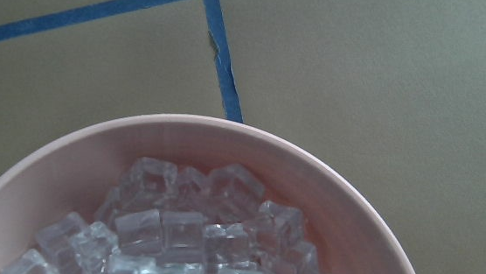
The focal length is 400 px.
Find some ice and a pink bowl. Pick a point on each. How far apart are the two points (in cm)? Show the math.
Ice: pixel (139, 229), depth ≈ 20.4 cm
Pink bowl: pixel (67, 177), depth ≈ 18.6 cm
Gap in the image plane ≈ 4.0 cm
Depth gap = 20.4 − 18.6 = 1.8 cm
Total distance = √(gap in the image plane² + depth gap²) = √(4.0² + 1.8²) = 4.4 cm
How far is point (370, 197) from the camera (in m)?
0.249
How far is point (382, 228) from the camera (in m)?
0.150
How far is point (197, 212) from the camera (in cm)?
20.7
